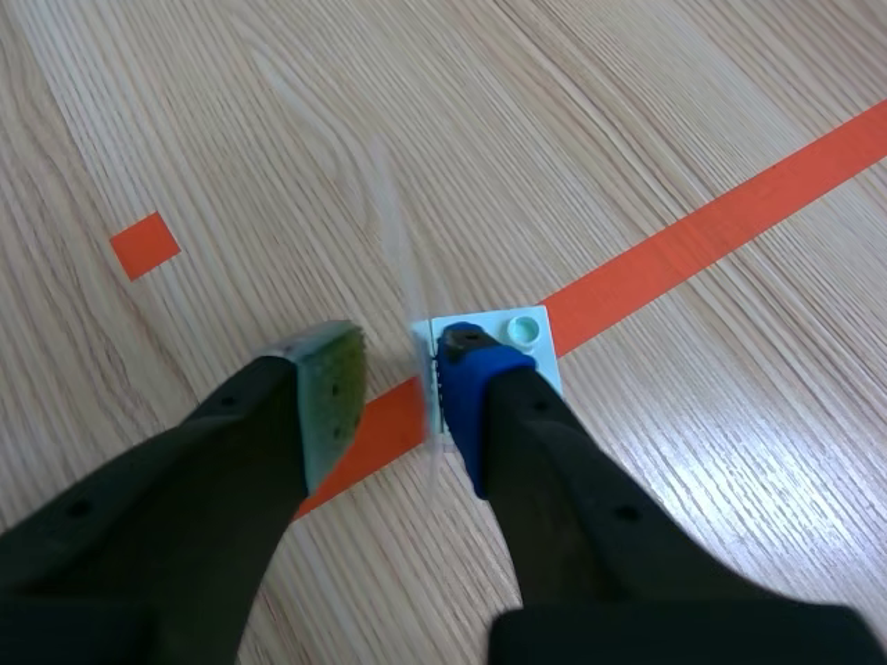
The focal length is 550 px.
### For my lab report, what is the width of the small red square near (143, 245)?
2.0 centimetres.

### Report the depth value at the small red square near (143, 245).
20.0 centimetres.

